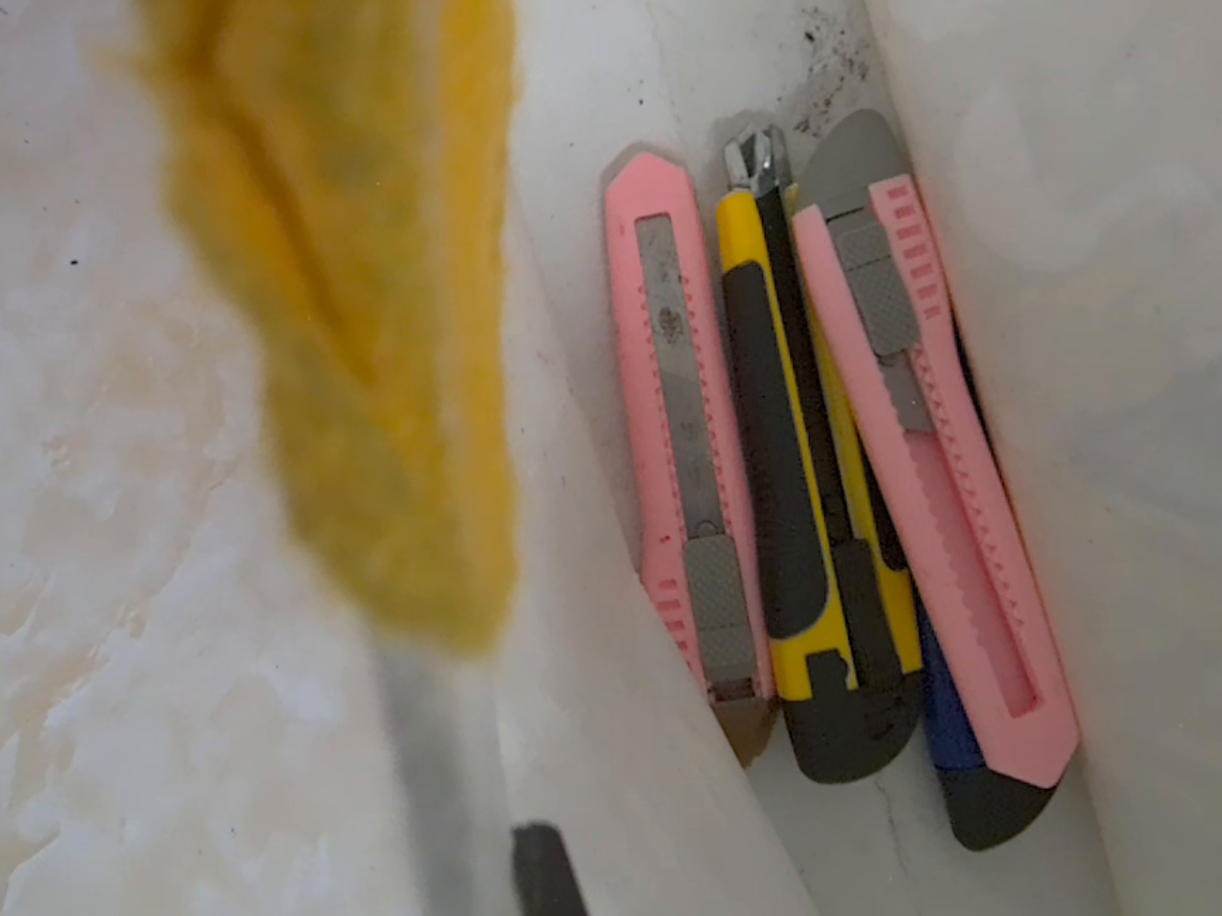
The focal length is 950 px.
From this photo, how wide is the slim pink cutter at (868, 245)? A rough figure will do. 3 cm.
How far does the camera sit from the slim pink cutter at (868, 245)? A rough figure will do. 25 cm.
